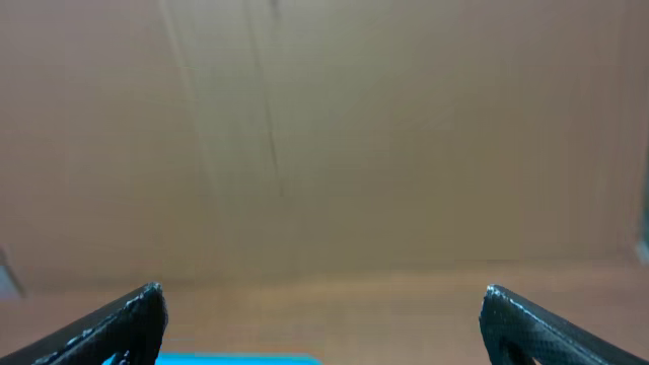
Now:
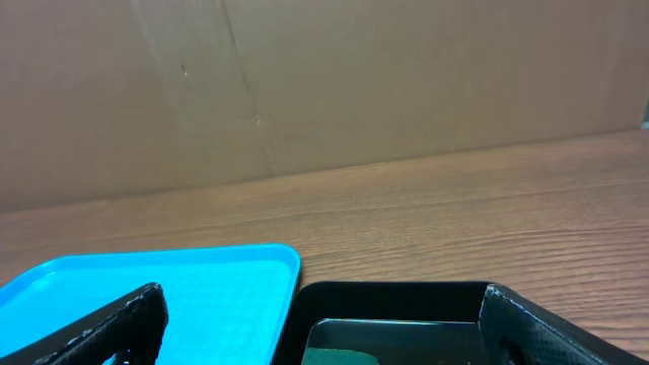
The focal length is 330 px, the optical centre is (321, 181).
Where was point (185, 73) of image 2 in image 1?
[231, 187]
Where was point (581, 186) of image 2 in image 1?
[582, 315]
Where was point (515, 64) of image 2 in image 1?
[516, 194]
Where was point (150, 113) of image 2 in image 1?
[196, 216]
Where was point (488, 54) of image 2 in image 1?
[491, 185]
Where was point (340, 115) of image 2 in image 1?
[362, 228]
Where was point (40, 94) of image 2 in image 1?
[106, 196]
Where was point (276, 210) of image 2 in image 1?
[303, 316]
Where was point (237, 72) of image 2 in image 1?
[275, 189]
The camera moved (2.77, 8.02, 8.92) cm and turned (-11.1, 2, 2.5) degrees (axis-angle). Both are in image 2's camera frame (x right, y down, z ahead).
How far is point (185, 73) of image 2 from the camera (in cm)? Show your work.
Match in image 1: (231, 187)
Lens distortion: small
Without the rotation = (231, 187) rotated by (11.1, -2, -2.5) degrees = (216, 127)
Parallax in y = 127 - 73 = 54 px
Pixels from centre = 127 - 181 = -54 px
Depth = (focal length * move down - pixels from centre * move ahead) / parallax = (330 * 8.02 - (-54) * 8.92) / 54 = (2646.6 - (-481.68)) / 54 = 3128.28 / 54 = 57.9 cm
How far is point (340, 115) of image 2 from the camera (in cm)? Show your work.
Match in image 1: (362, 228)
Lens distortion: small
Without the rotation = (362, 228) rotated by (11.1, -2, -2.5) degrees = (351, 162)
Parallax in y = 162 - 115 = 47 px
Pixels from centre = 162 - 181 = -19 px
Depth = (focal length * move down - pixels from centre * move ahead) / parallax = (330 * 8.02 - (-19) * 8.92) / 47 = (2646.6 - (-169.48)) / 47 = 2816.08 / 47 = 59.9 cm
